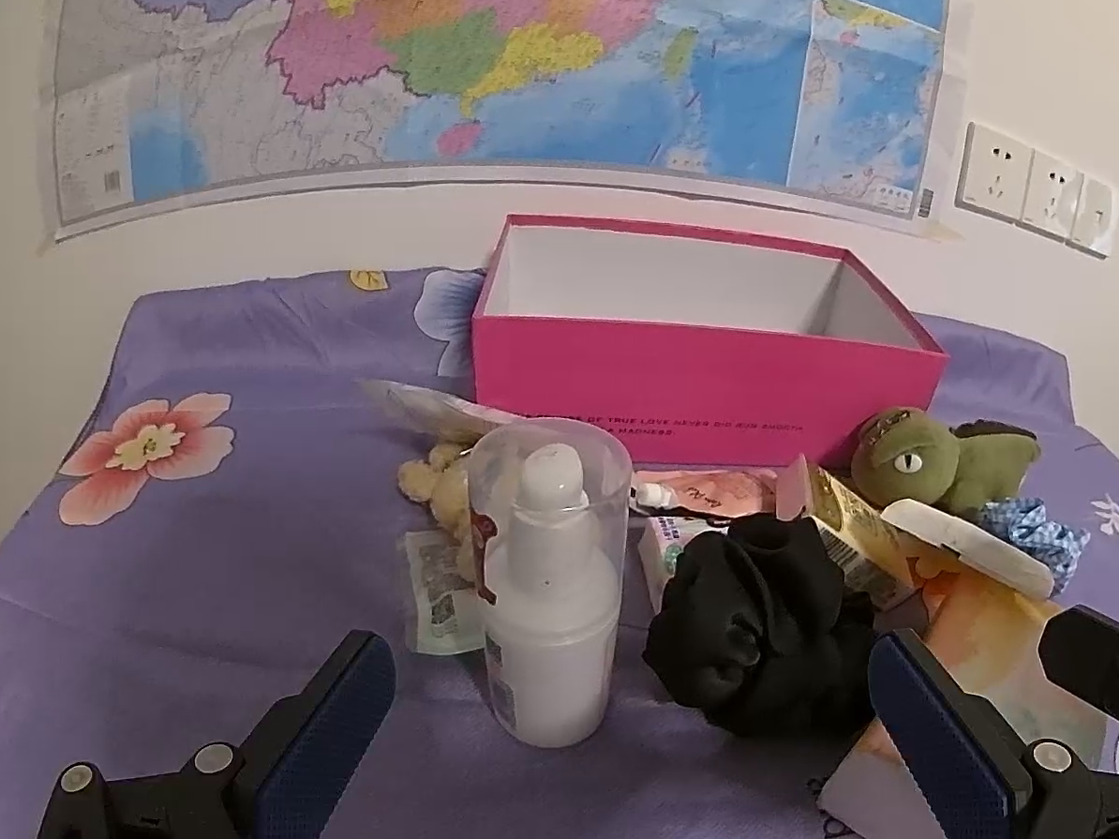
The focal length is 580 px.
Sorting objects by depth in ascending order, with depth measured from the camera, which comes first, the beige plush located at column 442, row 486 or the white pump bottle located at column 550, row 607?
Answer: the white pump bottle
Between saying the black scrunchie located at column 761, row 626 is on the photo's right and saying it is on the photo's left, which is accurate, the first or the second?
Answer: the first
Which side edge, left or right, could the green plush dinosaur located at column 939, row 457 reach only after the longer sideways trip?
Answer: left
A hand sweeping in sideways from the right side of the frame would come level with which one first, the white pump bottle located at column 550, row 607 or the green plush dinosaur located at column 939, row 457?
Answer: the green plush dinosaur
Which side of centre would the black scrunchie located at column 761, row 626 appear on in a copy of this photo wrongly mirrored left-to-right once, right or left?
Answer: left
